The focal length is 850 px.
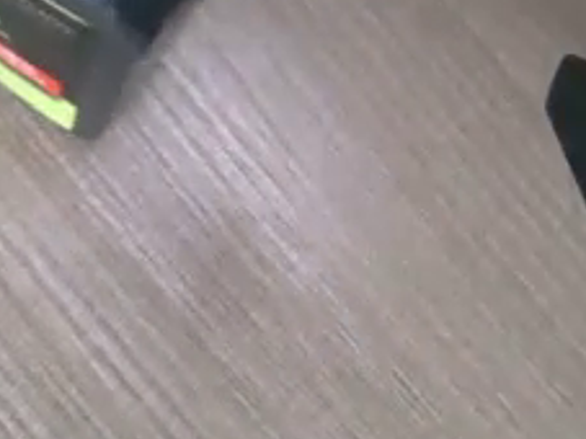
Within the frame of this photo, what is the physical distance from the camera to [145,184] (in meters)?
0.21

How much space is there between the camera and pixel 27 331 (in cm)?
19.6

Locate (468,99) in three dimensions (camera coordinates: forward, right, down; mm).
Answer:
(237, 46, -33)

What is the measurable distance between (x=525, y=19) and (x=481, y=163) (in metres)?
0.04

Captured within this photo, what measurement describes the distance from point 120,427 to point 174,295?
0.109 feet

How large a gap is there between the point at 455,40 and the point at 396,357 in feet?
0.28

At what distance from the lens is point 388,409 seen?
0.22m

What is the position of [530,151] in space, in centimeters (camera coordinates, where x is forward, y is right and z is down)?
(24.1, 6.3, -1.9)

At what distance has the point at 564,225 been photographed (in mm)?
241

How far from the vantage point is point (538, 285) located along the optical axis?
0.779 feet

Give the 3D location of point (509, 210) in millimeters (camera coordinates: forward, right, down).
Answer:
(237, 56, -3)

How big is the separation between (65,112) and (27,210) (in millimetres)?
38

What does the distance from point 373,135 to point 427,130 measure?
0.01 metres

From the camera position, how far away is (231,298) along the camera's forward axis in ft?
0.69

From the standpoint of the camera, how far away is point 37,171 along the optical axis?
0.20 metres

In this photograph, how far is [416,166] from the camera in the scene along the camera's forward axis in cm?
23.0

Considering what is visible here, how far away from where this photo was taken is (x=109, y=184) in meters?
0.20

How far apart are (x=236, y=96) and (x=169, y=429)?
8.4cm
